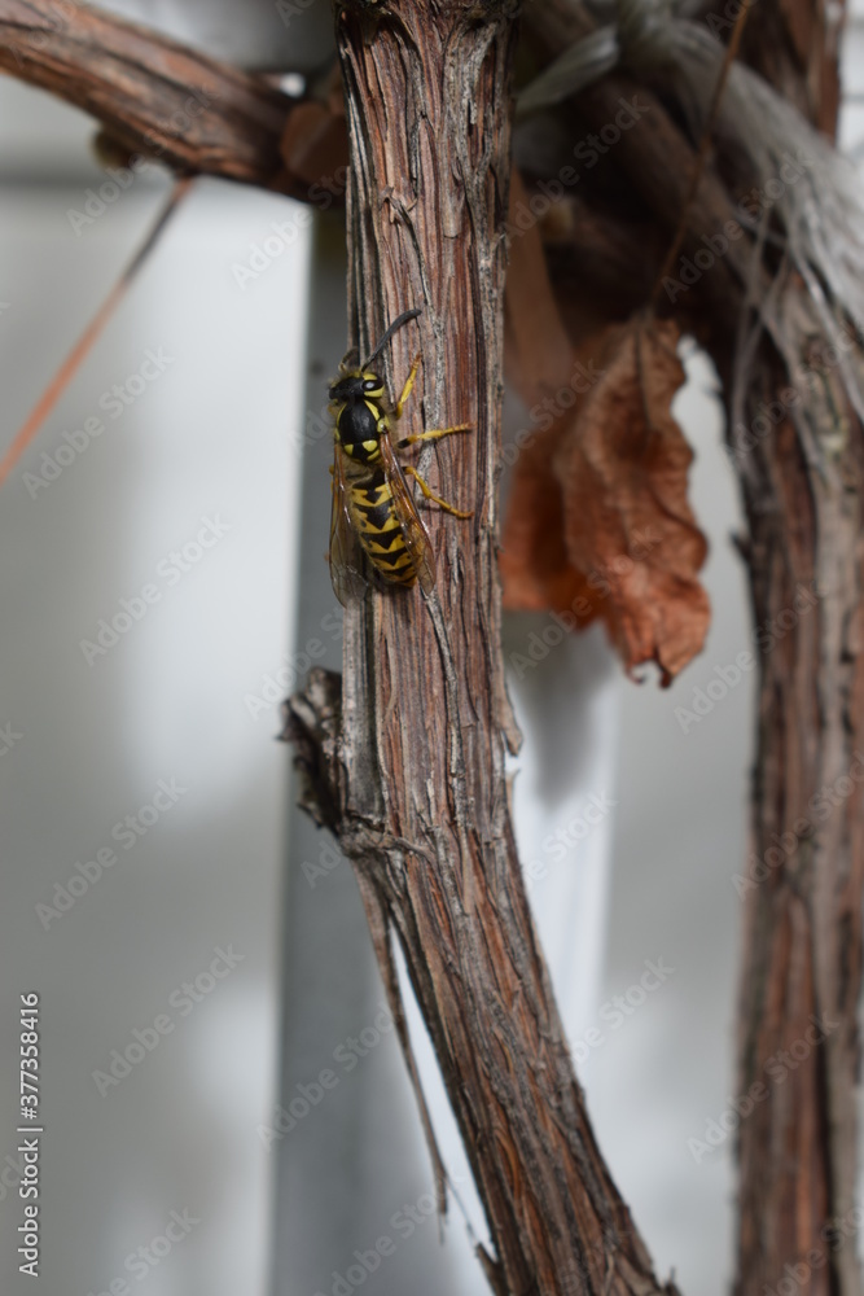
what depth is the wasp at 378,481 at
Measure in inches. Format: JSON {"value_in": 3.6}
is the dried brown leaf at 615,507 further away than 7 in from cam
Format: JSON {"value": false}
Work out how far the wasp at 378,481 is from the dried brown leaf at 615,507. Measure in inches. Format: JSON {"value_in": 1.1}
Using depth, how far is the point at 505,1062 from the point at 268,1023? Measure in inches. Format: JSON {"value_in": 1.8}
